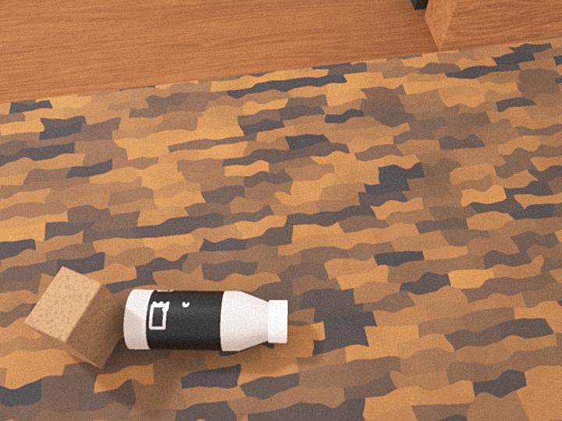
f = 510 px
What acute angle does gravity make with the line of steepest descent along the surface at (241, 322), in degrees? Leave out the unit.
62
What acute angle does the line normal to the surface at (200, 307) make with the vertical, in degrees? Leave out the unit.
7
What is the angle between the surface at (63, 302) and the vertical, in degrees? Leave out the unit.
90
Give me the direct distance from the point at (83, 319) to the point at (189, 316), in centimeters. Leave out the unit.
6.8
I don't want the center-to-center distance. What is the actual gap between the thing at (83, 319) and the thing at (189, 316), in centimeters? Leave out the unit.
0.7
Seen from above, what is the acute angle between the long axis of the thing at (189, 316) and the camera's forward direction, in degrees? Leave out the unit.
88
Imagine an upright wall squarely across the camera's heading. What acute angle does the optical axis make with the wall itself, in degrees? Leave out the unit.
30
